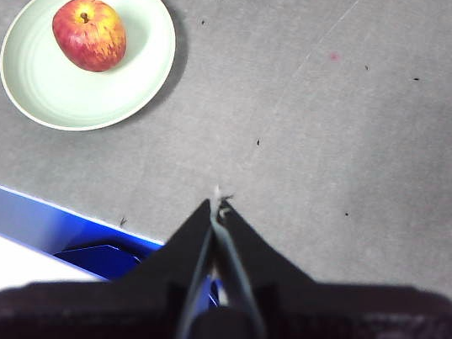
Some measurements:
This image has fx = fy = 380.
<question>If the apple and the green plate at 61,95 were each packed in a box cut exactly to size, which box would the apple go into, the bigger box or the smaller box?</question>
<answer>the smaller box</answer>
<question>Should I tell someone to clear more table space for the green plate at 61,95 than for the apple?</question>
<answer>yes</answer>
